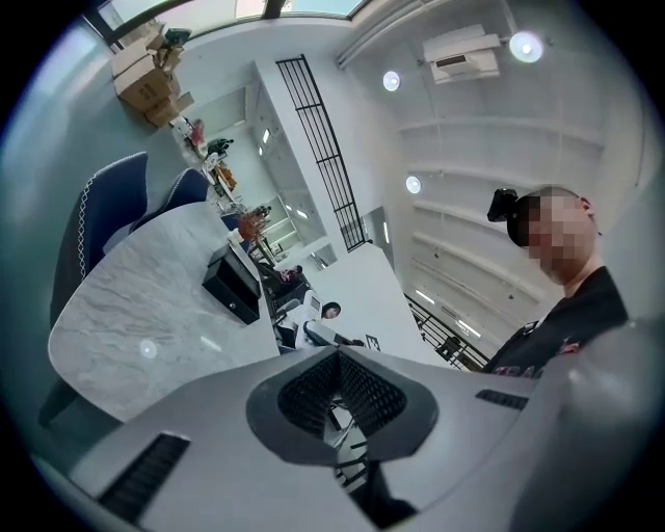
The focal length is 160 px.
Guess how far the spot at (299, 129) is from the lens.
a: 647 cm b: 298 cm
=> b
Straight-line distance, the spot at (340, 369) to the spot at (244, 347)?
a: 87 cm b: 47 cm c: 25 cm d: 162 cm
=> b
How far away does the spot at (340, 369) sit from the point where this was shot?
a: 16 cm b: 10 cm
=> b
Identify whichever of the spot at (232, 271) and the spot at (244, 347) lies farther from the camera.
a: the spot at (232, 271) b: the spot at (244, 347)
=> a
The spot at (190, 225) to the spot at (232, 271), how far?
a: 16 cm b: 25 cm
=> b
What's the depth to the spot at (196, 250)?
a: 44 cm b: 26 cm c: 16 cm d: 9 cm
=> a
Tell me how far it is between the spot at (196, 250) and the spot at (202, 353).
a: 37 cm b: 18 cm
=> a
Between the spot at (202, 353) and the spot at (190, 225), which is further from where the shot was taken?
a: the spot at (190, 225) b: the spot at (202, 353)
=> a
